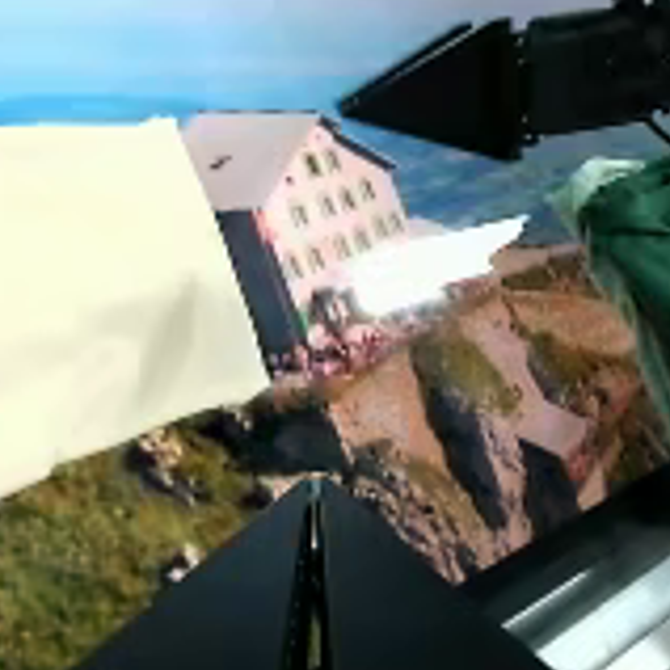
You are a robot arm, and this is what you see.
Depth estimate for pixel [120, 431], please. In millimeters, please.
570
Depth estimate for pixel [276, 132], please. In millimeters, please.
728
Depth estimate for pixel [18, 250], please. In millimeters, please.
558
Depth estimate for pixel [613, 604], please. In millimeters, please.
809
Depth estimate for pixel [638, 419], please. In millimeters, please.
910
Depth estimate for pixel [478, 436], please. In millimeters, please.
777
